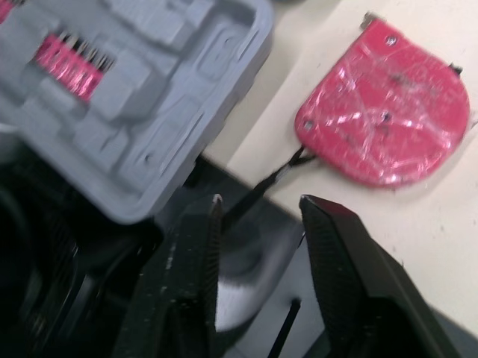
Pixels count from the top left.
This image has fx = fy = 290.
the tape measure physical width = 2.3 inches
